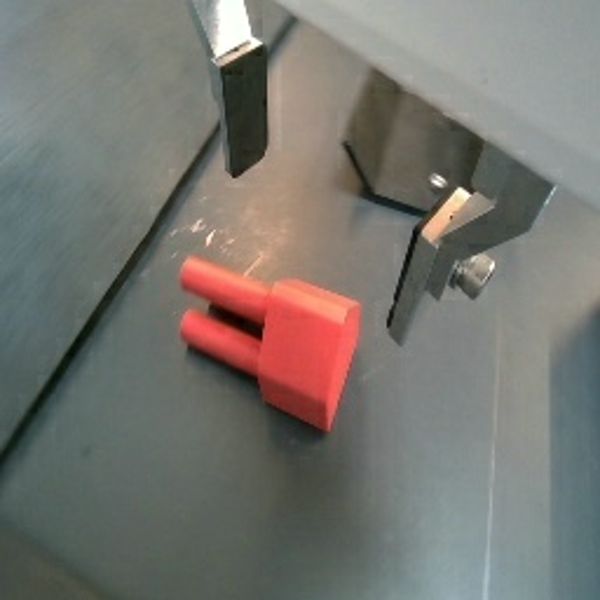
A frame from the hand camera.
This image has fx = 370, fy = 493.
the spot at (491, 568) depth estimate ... 7 inches
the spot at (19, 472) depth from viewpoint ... 8 inches
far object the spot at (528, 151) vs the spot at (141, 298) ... the spot at (141, 298)
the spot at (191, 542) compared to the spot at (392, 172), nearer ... the spot at (191, 542)
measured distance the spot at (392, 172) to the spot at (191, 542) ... 10 inches
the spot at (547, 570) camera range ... 7 inches
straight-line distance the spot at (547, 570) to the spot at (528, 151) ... 7 inches
